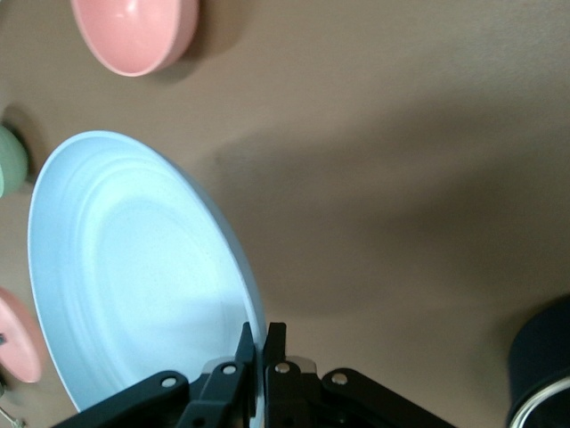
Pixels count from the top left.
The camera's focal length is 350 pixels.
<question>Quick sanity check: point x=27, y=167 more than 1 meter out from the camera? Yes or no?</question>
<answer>No</answer>
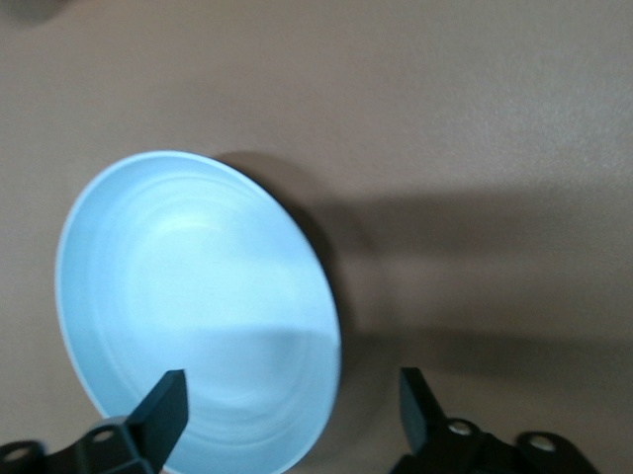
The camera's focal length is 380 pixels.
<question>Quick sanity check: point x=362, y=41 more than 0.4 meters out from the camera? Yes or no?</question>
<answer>No</answer>
